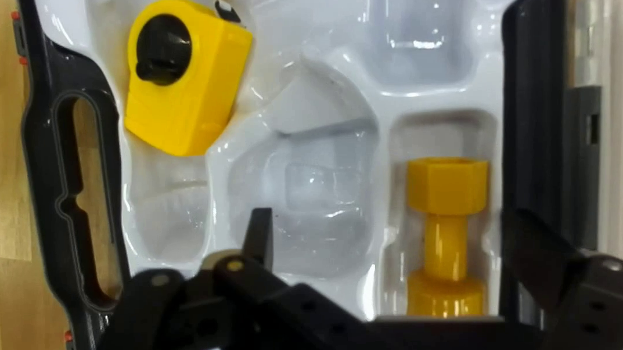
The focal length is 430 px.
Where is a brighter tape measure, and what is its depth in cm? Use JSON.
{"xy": [208, 83], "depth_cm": 16.4}
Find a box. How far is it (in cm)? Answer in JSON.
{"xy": [536, 107], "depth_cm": 16.1}
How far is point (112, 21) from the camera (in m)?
0.17
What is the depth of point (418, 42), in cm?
17.1
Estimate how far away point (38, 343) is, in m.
0.26
